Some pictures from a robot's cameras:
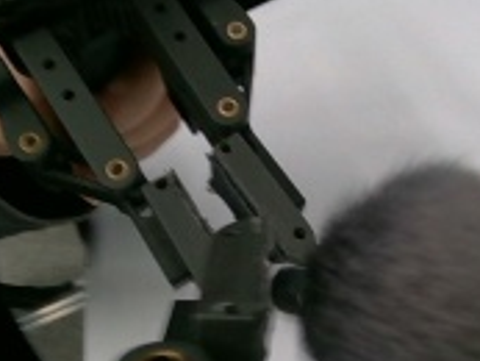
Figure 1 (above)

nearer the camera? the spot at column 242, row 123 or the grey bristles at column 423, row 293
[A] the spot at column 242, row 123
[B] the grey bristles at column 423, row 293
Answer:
[B]
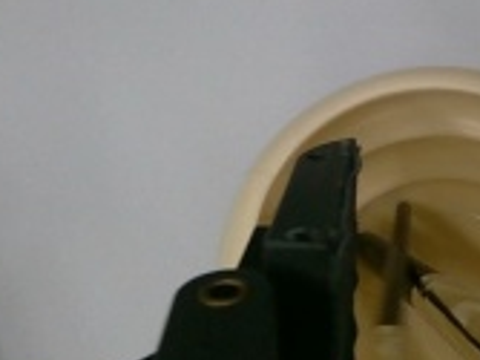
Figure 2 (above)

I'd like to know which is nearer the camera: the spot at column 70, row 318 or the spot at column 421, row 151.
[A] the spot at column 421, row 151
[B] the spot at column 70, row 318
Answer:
[A]
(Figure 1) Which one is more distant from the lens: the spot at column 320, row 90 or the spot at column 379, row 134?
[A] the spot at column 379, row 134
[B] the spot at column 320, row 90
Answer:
[B]
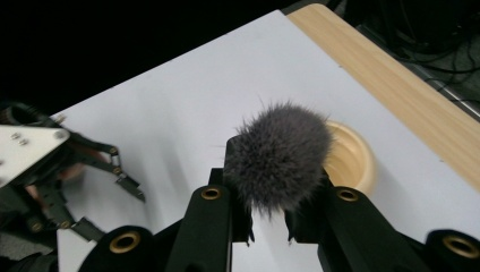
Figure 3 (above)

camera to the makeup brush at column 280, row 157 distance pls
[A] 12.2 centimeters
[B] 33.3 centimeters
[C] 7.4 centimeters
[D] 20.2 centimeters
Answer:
[C]
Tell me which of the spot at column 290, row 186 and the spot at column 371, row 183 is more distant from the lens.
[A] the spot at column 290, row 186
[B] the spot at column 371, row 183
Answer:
[B]
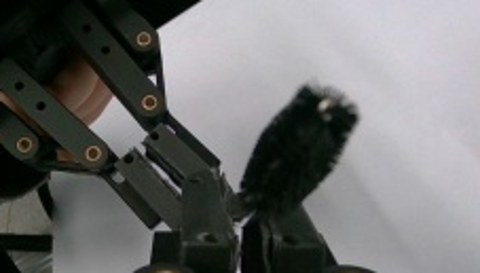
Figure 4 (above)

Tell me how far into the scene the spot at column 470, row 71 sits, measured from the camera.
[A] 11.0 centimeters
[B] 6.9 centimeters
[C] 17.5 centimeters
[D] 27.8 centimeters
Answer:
[D]
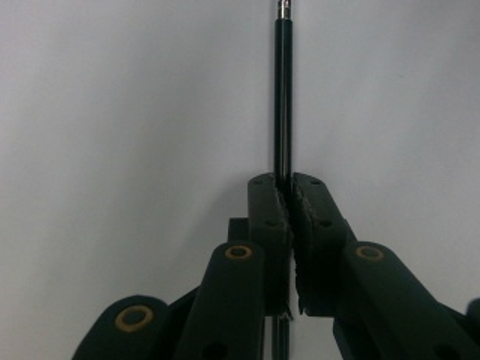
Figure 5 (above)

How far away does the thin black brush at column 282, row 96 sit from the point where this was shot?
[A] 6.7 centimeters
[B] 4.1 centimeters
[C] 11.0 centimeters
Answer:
[C]
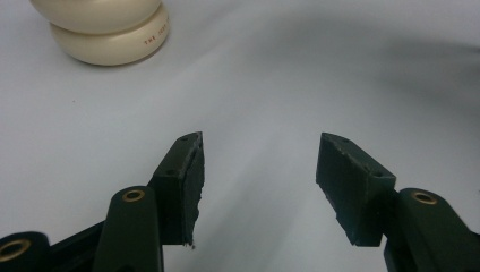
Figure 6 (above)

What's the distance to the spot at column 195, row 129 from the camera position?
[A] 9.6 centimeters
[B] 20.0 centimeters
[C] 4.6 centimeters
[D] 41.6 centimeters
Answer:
[B]
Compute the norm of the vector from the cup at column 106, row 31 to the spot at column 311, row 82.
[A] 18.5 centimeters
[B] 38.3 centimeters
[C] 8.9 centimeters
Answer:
[A]
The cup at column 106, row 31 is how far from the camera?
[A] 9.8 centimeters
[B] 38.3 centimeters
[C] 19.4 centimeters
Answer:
[C]
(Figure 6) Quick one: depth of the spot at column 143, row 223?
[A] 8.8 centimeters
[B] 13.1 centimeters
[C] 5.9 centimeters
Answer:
[C]
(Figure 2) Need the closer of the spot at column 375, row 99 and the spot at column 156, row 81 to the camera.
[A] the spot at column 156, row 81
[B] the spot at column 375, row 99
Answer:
[B]
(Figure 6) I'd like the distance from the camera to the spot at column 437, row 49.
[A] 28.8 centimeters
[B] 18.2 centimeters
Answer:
[A]
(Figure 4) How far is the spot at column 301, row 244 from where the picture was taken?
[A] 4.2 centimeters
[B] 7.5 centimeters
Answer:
[B]
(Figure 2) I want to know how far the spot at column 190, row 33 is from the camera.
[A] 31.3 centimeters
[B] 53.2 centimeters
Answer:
[A]
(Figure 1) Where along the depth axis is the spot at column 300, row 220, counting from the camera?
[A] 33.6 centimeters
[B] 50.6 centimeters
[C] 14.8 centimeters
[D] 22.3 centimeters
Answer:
[C]
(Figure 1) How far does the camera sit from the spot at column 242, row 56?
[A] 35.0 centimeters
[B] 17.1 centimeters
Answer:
[B]
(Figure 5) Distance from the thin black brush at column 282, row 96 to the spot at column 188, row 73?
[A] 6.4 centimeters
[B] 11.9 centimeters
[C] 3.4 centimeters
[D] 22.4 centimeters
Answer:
[C]
